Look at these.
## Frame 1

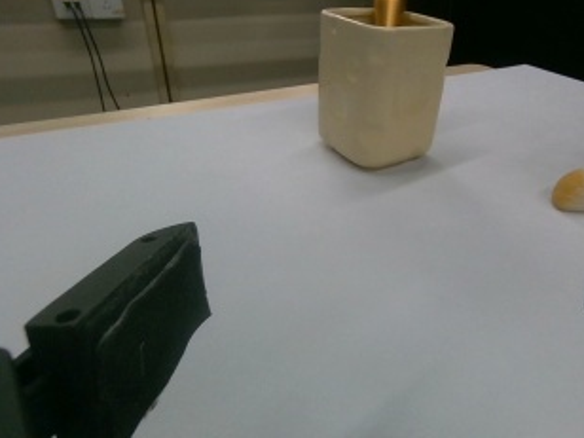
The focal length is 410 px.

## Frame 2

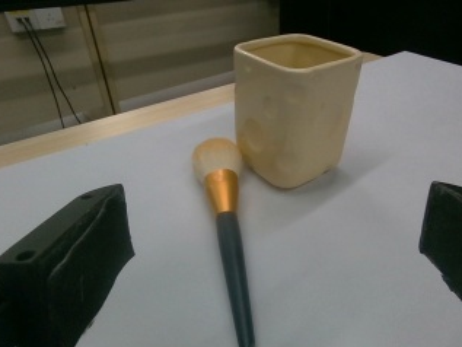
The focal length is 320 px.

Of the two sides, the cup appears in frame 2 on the right.
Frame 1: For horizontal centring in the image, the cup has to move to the left.
